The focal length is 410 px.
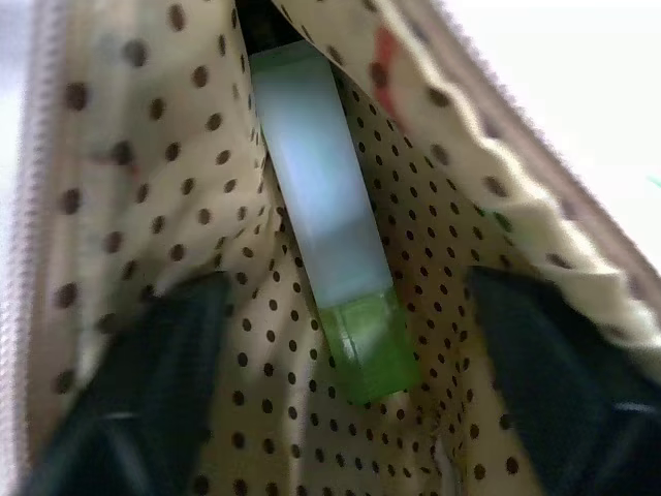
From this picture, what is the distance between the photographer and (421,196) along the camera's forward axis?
0.120m

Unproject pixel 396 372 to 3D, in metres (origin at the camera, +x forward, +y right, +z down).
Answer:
(0.137, 0.024, 0.042)

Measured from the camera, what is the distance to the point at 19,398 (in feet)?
0.199

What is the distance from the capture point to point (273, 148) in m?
0.125

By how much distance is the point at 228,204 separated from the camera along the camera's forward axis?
0.321ft

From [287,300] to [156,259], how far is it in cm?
5.8

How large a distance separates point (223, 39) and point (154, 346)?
0.184ft

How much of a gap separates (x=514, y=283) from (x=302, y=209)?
0.068 meters

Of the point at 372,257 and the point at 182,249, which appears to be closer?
the point at 182,249

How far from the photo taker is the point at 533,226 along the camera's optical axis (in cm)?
6.2

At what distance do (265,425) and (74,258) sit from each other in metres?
0.066

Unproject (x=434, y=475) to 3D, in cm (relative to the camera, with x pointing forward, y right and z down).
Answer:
(14.0, 3.8, 7.9)

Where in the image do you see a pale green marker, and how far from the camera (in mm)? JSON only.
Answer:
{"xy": [316, 217], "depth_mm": 130}

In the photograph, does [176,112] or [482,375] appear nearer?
[176,112]

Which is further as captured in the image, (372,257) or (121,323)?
(372,257)

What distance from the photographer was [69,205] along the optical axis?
0.060 meters

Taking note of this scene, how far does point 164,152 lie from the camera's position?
0.071 m

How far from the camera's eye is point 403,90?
64 mm
